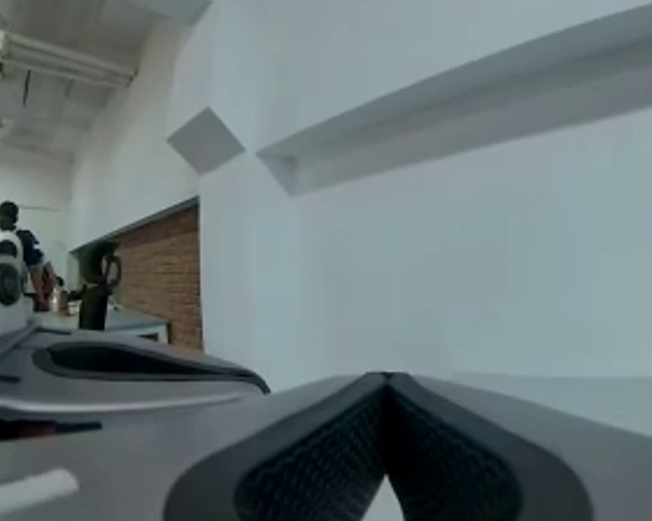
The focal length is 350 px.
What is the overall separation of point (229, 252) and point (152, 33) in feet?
8.884

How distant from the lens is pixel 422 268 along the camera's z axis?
3.002ft

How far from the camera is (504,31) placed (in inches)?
22.15

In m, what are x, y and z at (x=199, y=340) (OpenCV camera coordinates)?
(-0.743, 0.474, 2.090)

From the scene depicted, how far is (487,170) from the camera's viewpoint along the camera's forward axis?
0.760 metres

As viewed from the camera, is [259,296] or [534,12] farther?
[259,296]

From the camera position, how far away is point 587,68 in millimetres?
553

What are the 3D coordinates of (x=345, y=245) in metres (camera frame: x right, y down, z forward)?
(0.061, -0.047, 1.124)

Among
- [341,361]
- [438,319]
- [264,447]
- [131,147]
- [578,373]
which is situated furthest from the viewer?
[131,147]

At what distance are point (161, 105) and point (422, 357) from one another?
7.688 ft

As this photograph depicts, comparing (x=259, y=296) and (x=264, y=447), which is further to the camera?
(x=259, y=296)

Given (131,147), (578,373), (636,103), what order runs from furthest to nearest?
(131,147)
(578,373)
(636,103)

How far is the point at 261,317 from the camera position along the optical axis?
4.103 ft

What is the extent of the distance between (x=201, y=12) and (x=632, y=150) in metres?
1.658

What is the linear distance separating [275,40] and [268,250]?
0.775m

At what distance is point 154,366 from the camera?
15.3 centimetres

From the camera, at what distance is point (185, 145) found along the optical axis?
1.408 metres

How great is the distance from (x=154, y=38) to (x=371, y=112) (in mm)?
2814

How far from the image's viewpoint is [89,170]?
4.340m

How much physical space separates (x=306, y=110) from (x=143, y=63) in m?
2.701

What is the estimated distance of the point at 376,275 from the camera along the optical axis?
3.394 ft

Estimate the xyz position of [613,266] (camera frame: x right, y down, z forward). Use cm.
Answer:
(57.0, 3.3, 56.4)
